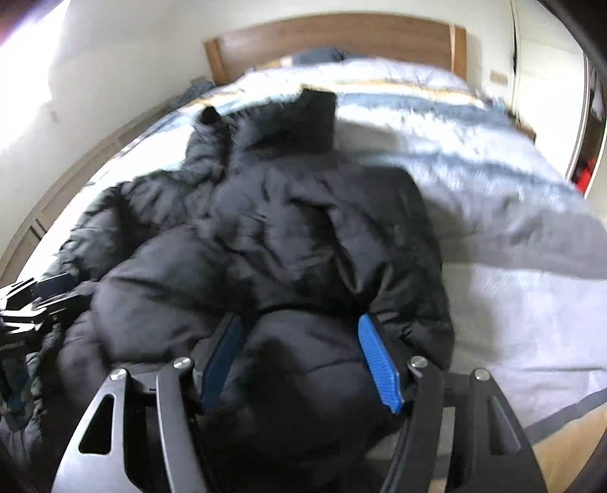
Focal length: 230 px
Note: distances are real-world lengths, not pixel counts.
From pixel column 398, row 84 to pixel column 327, row 262 it is 120.4 cm.
The z-distance from the camera to pixel column 478, row 166 is 30.4 cm.
The actual distance between pixel column 478, row 166 and pixel column 372, row 333 is close to 40.3 cm.
From the viewpoint of this photo, pixel column 183, row 363 is 7.0 cm away.
From the viewpoint of this photo, pixel column 327, row 262 is 13.5 cm away.
Pixel column 398, row 84 appears at a camera distance of 84.8 cm.
